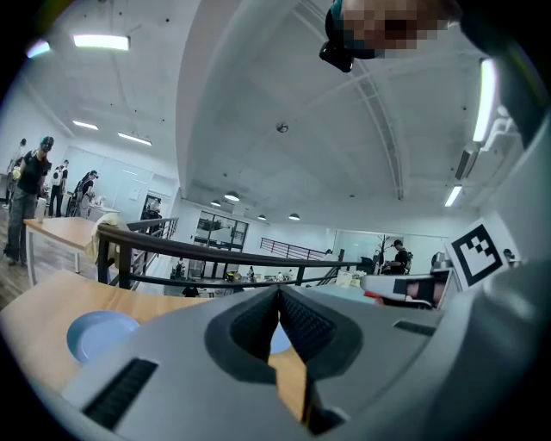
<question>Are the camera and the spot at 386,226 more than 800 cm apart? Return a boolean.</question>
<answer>False</answer>
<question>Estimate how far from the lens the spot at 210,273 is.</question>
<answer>634.8 cm from the camera.</answer>
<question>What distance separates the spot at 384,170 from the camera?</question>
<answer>The spot at 384,170 sits about 286.3 cm away.</answer>
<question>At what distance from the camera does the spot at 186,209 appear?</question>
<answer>Somewhere near 547.8 cm.</answer>
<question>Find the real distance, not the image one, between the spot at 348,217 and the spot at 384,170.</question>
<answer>Straight line: 222.6 cm.</answer>
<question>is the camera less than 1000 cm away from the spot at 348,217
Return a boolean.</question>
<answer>True</answer>
